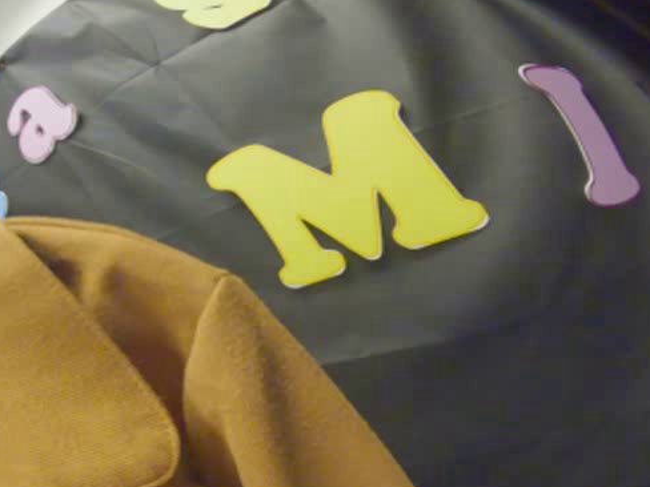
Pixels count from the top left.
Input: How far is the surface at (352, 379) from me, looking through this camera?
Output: 0.756 meters
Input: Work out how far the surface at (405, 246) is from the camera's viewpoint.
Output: 0.647 meters
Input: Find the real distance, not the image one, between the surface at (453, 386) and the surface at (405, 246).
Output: 0.306 meters
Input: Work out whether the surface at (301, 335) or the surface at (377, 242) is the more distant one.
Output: the surface at (301, 335)
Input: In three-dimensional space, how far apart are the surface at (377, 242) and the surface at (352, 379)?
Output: 0.313 meters
